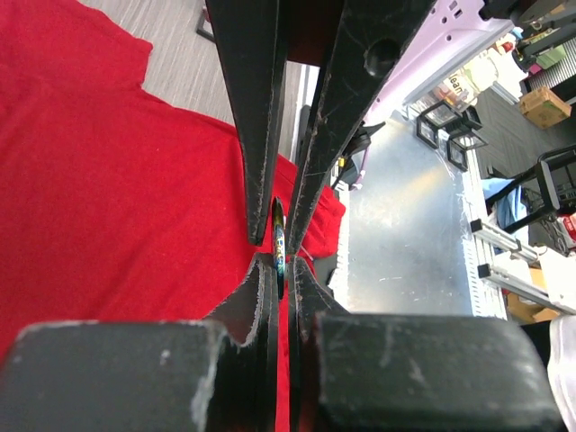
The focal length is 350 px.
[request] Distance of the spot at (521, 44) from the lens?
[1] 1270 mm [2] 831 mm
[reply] 1
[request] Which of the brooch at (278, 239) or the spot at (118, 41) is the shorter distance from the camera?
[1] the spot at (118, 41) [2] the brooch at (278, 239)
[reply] 2
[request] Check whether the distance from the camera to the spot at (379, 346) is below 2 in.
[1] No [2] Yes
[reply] 2
